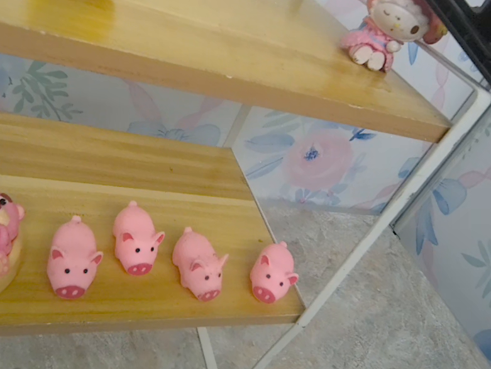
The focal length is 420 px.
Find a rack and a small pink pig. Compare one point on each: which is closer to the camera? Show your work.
Rack: pixel (203, 28), depth ≈ 21.3 cm
Small pink pig: pixel (73, 262), depth ≈ 26.3 cm
Compare the depths: 21.3 < 26.3
Closer to the camera: rack
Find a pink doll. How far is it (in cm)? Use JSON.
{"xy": [400, 21], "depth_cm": 24.9}
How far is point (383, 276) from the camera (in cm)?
68.2
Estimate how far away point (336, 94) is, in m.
0.215
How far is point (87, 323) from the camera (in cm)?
26.6
